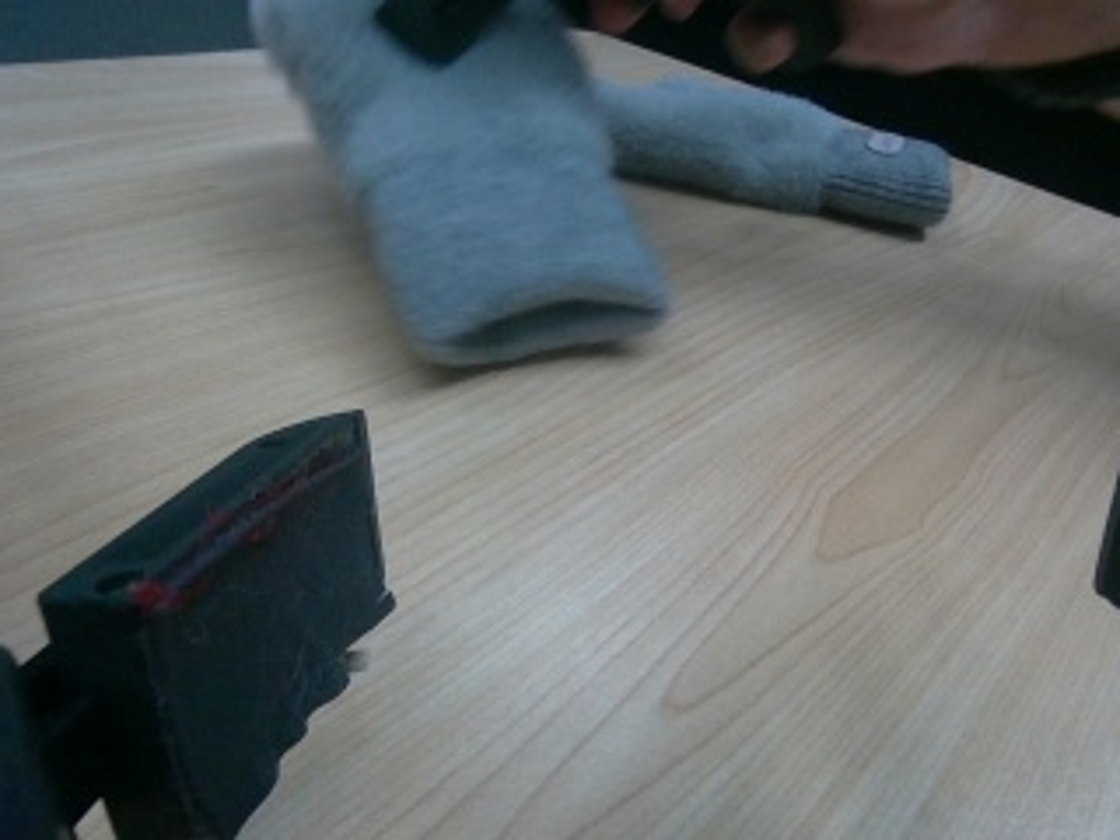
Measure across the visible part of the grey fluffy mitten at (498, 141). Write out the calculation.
Real span ≈ 8.4 cm
Edges: (364, 209), (593, 95)
Apparent span = √((593 − 364)² + (209 − 95)²) = 256 px
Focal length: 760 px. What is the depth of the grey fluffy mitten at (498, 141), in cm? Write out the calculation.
Depth = focal length × real span ÷ apparent span = 760 × 8.4 ÷ 256 = 24.9 cm
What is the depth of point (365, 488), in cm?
8.7
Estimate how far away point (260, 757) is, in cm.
7.1
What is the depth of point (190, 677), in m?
0.061
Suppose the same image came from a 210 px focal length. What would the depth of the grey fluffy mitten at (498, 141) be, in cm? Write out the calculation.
Depth = focal length × real span ÷ apparent span = 210 × 8.4 ÷ 256 = 6.9 cm
